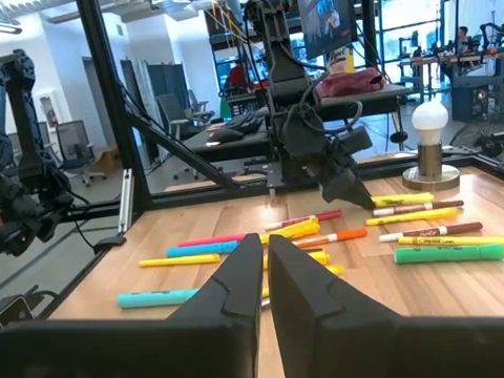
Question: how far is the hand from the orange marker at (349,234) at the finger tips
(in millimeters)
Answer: ~435 mm

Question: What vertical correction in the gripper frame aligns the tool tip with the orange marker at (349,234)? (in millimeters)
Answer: down by 184 mm

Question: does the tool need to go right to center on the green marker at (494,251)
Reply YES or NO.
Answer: YES

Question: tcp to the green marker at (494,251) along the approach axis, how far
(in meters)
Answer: ~0.253 m

